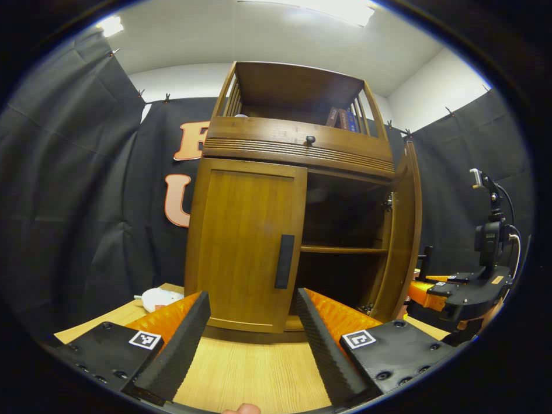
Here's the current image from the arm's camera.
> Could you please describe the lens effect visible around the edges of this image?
Fisheye distortion with dark, rounded edges.
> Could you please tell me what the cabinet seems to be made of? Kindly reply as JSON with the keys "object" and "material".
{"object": "cabinet", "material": "wood"}
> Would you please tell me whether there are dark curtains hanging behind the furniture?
Yes, dark curtains are hanging behind it.
> For this image, is the shelf at pixel (342, 250) less than 63 cm away from the camera?
yes
> Tell me how far into the scene the dark vertical handle at pixel (284, 261) sits, measured from the camera.
The camera is 42.5 cm from the dark vertical handle at pixel (284, 261).
